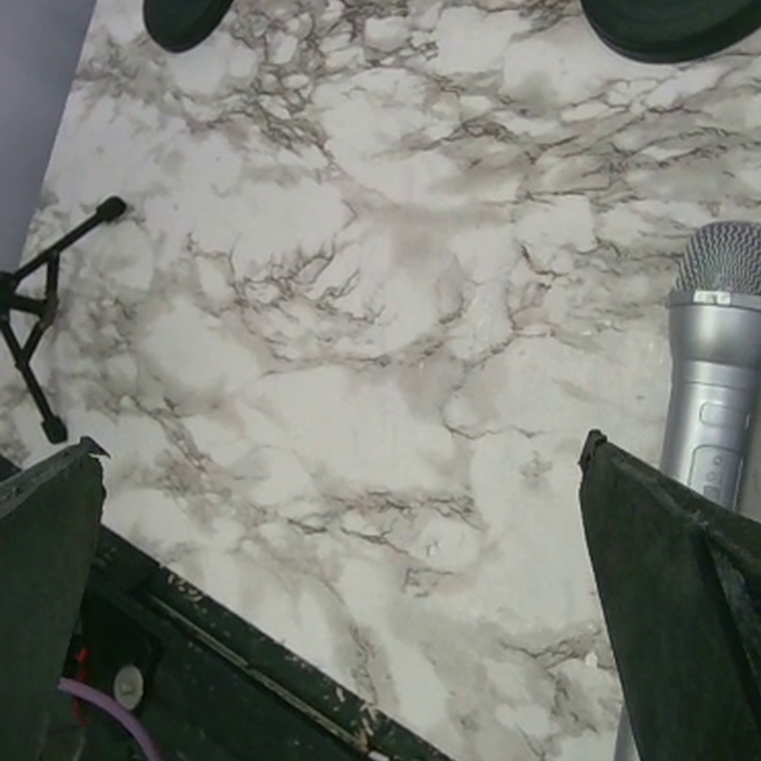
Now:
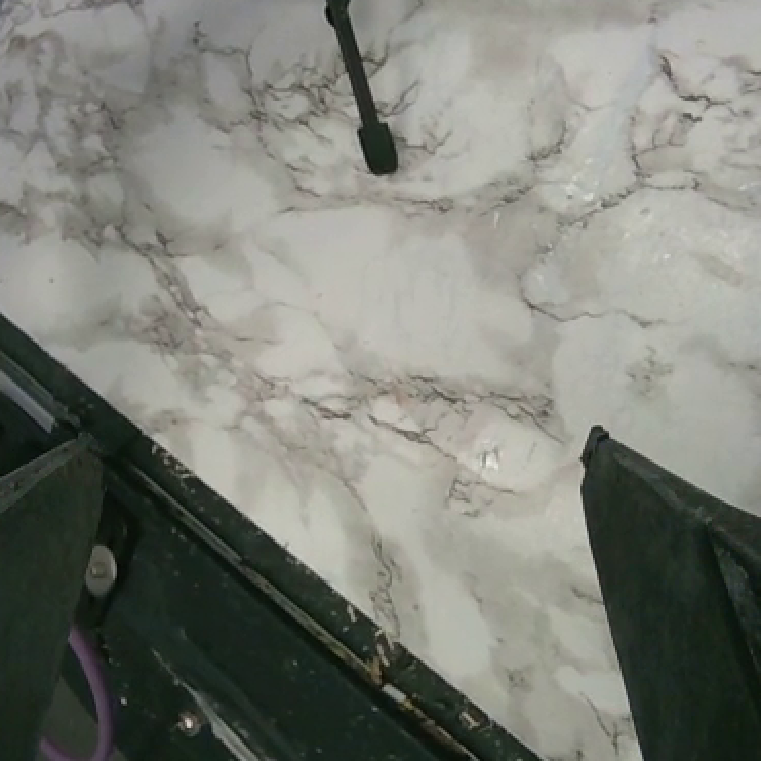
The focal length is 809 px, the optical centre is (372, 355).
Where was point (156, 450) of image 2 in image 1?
[173, 578]
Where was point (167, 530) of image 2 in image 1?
[185, 645]
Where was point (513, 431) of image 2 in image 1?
[447, 526]
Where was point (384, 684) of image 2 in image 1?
[370, 751]
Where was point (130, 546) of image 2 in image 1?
[154, 663]
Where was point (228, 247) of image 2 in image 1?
[224, 405]
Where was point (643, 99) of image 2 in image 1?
[512, 275]
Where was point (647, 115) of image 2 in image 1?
[516, 286]
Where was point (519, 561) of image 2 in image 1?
[461, 626]
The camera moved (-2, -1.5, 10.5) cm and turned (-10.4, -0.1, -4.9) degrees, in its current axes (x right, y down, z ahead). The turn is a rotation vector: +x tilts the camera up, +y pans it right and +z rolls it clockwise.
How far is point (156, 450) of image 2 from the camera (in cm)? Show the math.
Match in image 1: (173, 578)
Lens distortion: small
With the camera's turn undone = (173, 578) rotated by (10.4, 0.1, 4.9) degrees = (169, 409)
Parallax in y = 409 - 450 = -41 px
Pixels from centre = 409 - 355 = 54 px
Depth = (focal length · move down - pixels from centre · move ahead) / parallax = (809 · (-1.5) - 54 · 10.5) / (-41) = (-1213.5 - 567) / (-41) = -1780.5 / (-41) = 43.4 cm
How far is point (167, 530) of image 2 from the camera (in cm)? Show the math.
Match in image 1: (185, 645)
Lens distortion: small
With the camera's turn undone = (185, 645) rotated by (10.4, 0.1, 4.9) degrees = (178, 472)
Parallax in y = 472 - 530 = -58 px
Pixels from centre = 472 - 355 = 117 px
Depth = (focal length · move down - pixels from centre · move ahead) / parallax = (809 · (-1.5) - 117 · 10.5) / (-58) = (-1213.5 - 1228.5) / (-58) = -2442 / (-58) = 42.1 cm
